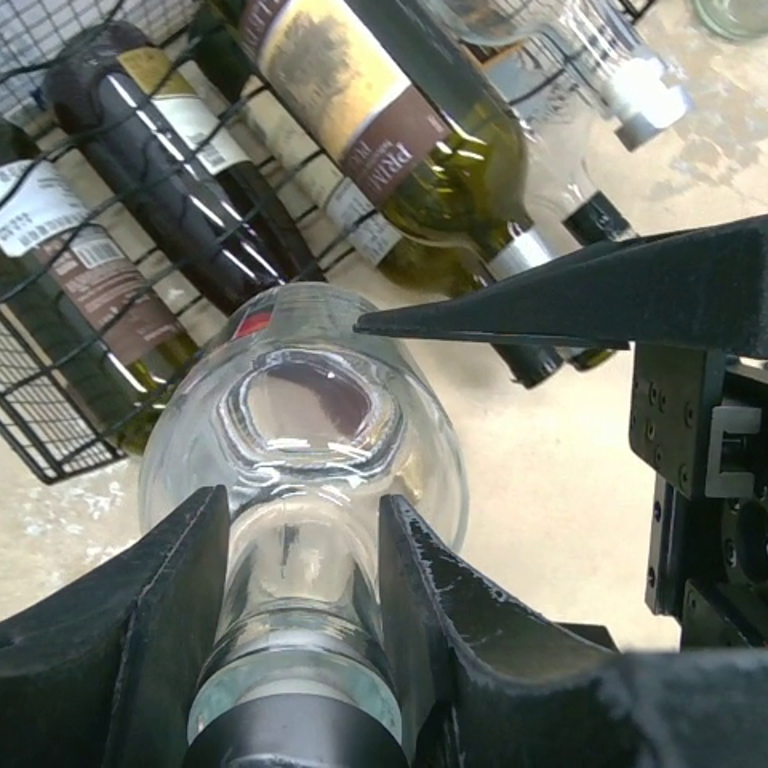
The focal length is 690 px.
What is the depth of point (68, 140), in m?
0.378
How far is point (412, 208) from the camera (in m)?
0.305
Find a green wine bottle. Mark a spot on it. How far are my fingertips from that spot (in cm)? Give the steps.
Where the fingertips would meet: pixel (305, 501), depth ≈ 14.8 cm
Green wine bottle: pixel (372, 72), depth ≈ 28.4 cm
Forward = object depth - fingertip depth = 28.4 - 14.8 = 13.6 cm
Right of the fingertips ≈ 2.0 cm
Down from the fingertips ≈ -15.4 cm
Total distance = √(forward² + right² + down²) = √(13.6² + 2.0² + (-15.4)²) = 20.6 cm
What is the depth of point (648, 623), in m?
0.472
